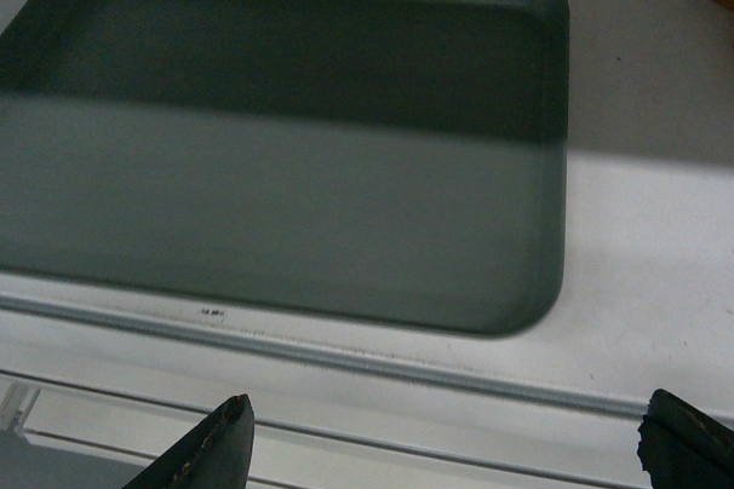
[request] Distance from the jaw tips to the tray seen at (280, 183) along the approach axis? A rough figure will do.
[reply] 18 cm
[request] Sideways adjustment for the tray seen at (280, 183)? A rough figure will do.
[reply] Left by 7 cm
